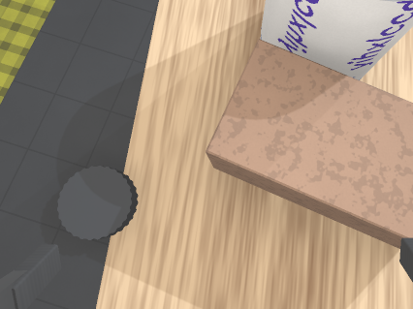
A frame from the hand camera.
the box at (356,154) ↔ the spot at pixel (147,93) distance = 13.1 centimeters
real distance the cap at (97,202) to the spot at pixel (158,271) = 4.9 centimeters
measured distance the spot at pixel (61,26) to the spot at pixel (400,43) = 22.1 centimeters
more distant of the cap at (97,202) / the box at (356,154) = The cap
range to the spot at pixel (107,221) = 19.4 centimeters
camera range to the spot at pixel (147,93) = 21.6 centimeters
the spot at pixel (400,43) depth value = 20.8 centimeters
